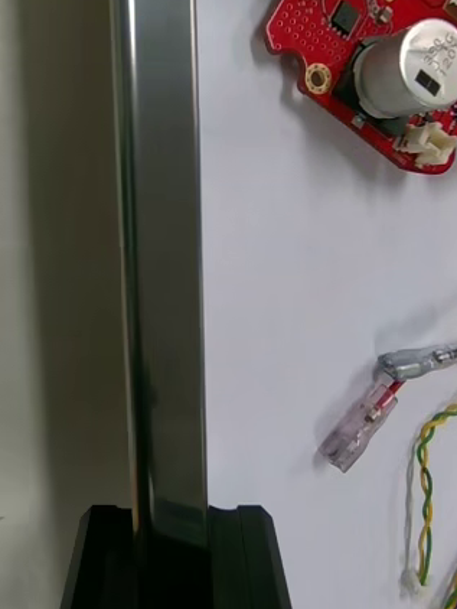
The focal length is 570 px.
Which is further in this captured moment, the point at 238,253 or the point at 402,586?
the point at 402,586

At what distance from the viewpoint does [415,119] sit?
13.9 cm

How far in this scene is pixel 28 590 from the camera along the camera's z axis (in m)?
0.117

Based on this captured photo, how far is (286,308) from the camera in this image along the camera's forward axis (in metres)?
0.137

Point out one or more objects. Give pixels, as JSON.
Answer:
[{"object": "metal tray", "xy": [156, 146]}]

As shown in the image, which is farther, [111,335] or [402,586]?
[402,586]

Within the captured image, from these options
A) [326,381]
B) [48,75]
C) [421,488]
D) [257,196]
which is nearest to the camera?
[48,75]

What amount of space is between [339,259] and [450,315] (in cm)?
4.4

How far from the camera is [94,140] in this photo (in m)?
0.103

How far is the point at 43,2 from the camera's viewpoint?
9.2cm

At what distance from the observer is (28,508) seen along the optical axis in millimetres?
113

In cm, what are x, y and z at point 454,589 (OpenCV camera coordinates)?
(7.1, 8.9, 19.4)

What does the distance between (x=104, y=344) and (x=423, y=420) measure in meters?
0.100

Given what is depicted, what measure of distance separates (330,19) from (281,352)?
0.077m

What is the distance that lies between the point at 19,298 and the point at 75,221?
0.058 feet

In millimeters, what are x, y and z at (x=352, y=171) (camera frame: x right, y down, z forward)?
(30, -32, 138)

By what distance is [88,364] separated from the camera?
11.3cm

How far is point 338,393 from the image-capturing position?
5.95 inches
